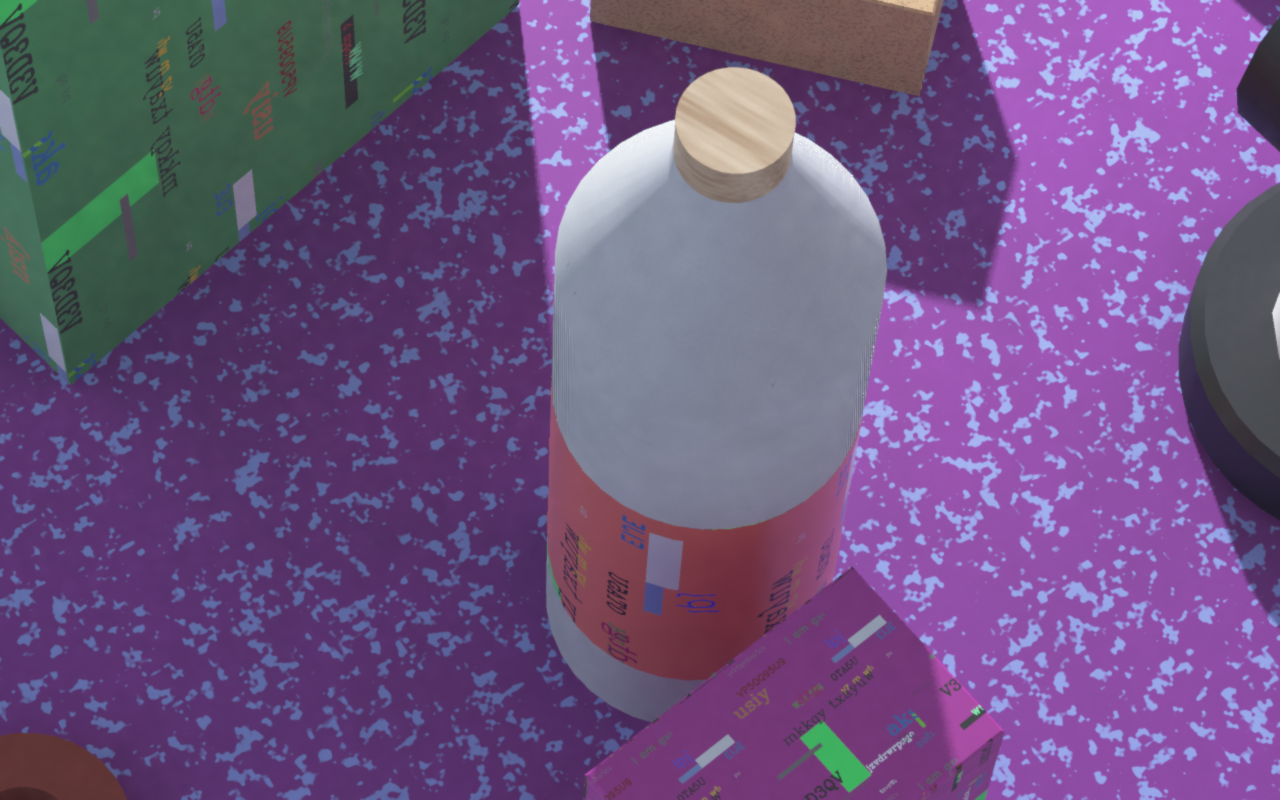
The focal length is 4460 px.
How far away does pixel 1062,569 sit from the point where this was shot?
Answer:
1.40 m
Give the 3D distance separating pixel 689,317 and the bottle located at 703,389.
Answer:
0.02 m
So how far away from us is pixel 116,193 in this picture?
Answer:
1.34 m
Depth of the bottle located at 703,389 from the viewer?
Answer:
1.16 m
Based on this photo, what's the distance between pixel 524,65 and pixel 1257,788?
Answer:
0.34 m
